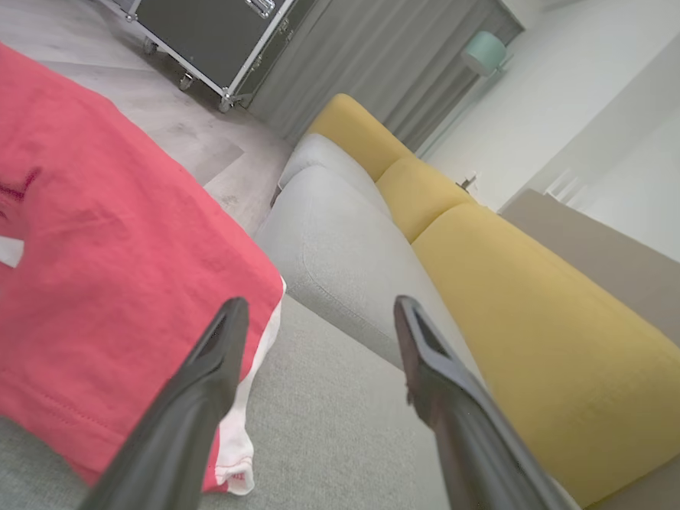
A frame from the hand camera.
Question: Distance of the spot at pixel (638, 480) from the lens?
Answer: 82.2 centimeters.

Question: I want to know how far the spot at pixel (21, 351) is from the camera.
Answer: 14.1 centimeters.

Question: Guess how far the spot at pixel (290, 82) is from the lens.
Answer: 335.5 centimeters.

Question: At what distance from the camera does the spot at pixel (20, 351) appear?
Answer: 14.1 centimeters.

Question: Report the depth value at the spot at pixel (65, 165).
Answer: 15.7 centimeters.

Question: Can you tell me whether the spot at pixel (599, 206) or the spot at pixel (473, 264) is closer to the camera?
Answer: The spot at pixel (473, 264).

Question: Straight-line distance, the spot at pixel (21, 351) to the spot at pixel (65, 165)?
Answer: 8.1 centimeters.

